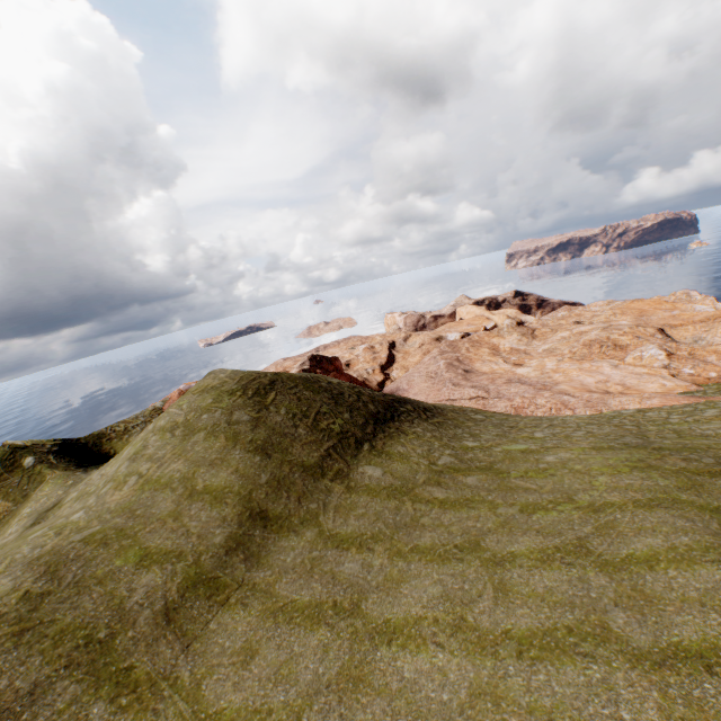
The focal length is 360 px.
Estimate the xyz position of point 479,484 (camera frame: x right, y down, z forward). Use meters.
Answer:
(5.14, 5.39, 15.60)

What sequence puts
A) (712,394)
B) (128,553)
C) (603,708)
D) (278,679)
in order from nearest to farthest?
(603,708), (278,679), (128,553), (712,394)

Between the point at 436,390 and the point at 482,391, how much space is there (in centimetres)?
764

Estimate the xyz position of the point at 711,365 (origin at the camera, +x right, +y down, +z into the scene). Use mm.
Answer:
(30891, 446, 31734)

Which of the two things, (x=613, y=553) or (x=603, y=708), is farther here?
(x=613, y=553)

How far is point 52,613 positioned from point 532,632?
1318cm

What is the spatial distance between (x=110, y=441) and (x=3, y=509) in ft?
31.3

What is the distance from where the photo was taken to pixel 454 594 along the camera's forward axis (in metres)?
9.85

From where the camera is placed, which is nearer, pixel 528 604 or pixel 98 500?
pixel 528 604

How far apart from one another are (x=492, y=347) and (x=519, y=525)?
43.7 m

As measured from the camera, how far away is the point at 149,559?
12523mm

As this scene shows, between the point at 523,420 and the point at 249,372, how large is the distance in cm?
2025

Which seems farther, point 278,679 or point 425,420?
point 425,420

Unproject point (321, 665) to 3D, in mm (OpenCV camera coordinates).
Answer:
(-935, 7330, 8672)

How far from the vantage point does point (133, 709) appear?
8.51 m

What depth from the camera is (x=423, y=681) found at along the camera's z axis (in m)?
7.70

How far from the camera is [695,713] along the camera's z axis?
214 inches

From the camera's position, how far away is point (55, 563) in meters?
12.3

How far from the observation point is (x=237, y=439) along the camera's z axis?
17.9 meters

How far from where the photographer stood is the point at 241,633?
10047 millimetres

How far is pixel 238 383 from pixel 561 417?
925 inches

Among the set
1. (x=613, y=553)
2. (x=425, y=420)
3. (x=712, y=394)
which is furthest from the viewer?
(x=712, y=394)

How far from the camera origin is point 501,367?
145 ft
